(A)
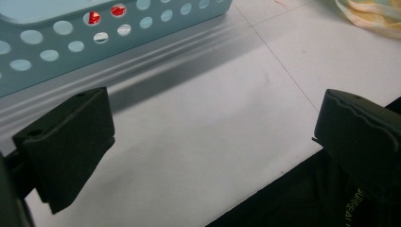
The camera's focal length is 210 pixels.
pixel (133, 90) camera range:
14.1 cm
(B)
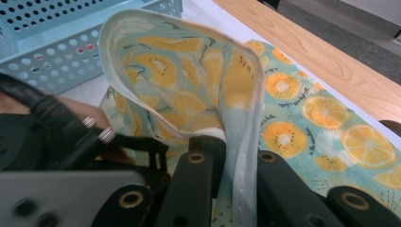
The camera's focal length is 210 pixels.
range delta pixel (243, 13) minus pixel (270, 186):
37.0 cm
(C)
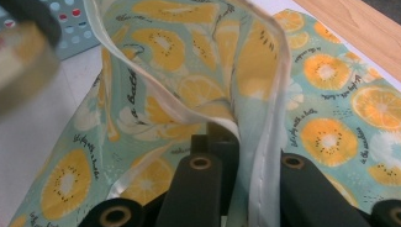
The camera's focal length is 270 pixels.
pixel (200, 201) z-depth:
6.0 cm
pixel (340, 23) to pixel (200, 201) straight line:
37.1 cm
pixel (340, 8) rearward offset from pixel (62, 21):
8.2 cm
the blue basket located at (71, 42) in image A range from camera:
12.3 cm
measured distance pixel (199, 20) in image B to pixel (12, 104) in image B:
36.6 cm
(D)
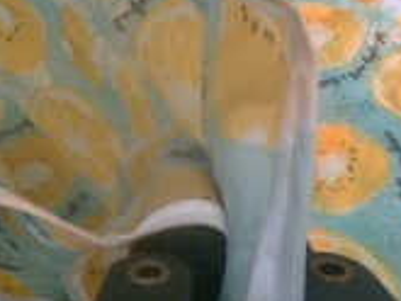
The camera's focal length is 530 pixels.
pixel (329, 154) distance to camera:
24.8 cm
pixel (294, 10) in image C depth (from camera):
32.7 cm
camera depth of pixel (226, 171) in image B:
8.2 cm
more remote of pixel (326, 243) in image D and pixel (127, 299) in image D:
Pixel (326, 243) in image D
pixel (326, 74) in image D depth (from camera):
27.4 cm
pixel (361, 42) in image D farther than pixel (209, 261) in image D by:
20.1 cm
